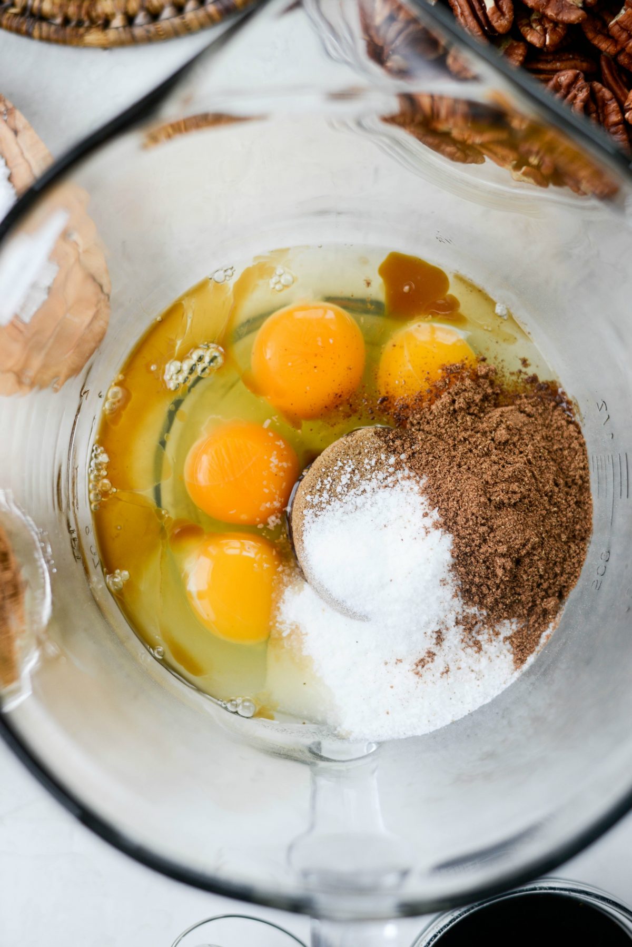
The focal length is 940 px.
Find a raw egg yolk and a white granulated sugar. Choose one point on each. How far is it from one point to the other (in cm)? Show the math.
Raw egg yolk: pixel (308, 359), depth ~ 30.8 cm
White granulated sugar: pixel (397, 610), depth ~ 28.9 cm
Offset in the image plane ~ 8.4 cm
Depth offset = 30.8 - 28.9 = 1.9 cm
Total distance = sqrt(offset in the image plane**2 + depth offset**2) = sqrt(8.4**2 + 1.9**2) = 8.6 cm
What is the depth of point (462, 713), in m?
0.305
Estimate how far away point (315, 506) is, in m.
0.297
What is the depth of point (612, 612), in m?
0.312
